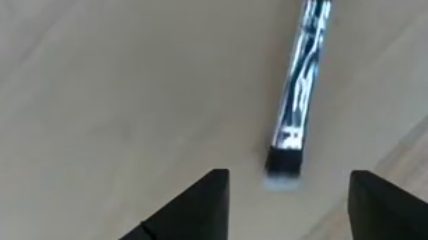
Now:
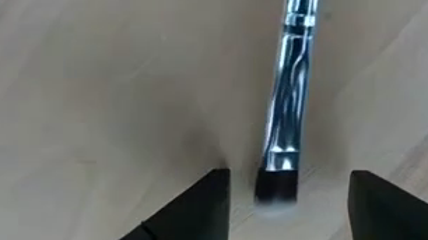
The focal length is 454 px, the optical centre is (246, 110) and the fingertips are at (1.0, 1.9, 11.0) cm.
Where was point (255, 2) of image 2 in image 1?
[276, 9]
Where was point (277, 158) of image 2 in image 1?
[286, 137]
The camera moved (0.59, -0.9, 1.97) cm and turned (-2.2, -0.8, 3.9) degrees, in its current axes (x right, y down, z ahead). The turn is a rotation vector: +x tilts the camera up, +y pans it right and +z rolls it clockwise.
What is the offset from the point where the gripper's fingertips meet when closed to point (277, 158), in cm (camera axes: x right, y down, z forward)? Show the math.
Match in image 1: (286, 137)
Lens distortion: small
With the camera's turn undone = (286, 137) rotated by (2.2, 0.8, -3.9) degrees = (293, 117)
Parallax in y = 117 - 158 = -41 px
Pixels from centre = 117 - 110 = 7 px
Depth = (focal length * move down - pixels from centre * move ahead) / parallax = (454 * (-0.9) - 7 * 1.97) / (-41) = (-408.6 - 13.79) / (-41) = -422.39 / (-41) = 10.3 cm
Right of the camera = (x - centre x) * depth / focal length = (277 - 246) * 10.3 / 454 = 0.7 cm
Down from the camera = (y - centre y) * depth / focal length = (158 - 110) * 10.3 / 454 = 1.1 cm
Offset = (right, down, depth) - fingertips = (0.7, 1.1, 10.3) - (1.0, 1.9, 11.0) = (-0.3, -0.8, -0.7) cm
Between the fingers? yes
